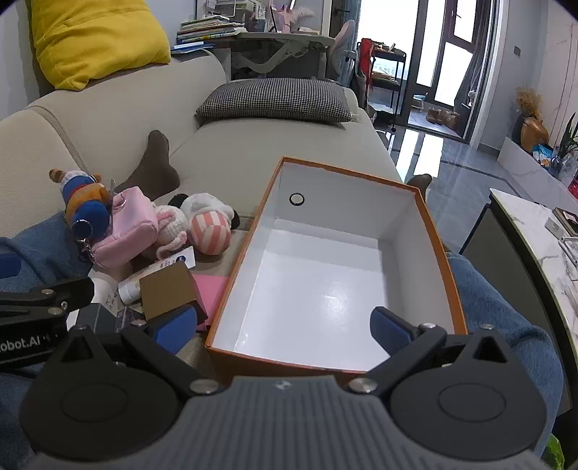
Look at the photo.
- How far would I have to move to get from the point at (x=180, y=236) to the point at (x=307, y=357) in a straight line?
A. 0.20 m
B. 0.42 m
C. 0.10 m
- A
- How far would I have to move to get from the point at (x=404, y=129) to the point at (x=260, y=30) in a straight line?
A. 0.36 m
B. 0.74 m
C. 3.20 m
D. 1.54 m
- D
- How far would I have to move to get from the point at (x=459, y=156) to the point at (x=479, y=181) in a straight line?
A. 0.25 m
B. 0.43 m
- B
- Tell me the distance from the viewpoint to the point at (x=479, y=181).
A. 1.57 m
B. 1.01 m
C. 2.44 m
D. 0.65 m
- A
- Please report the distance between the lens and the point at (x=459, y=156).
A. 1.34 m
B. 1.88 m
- B
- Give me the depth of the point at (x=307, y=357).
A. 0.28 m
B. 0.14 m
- A
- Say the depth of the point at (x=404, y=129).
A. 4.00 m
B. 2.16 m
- B
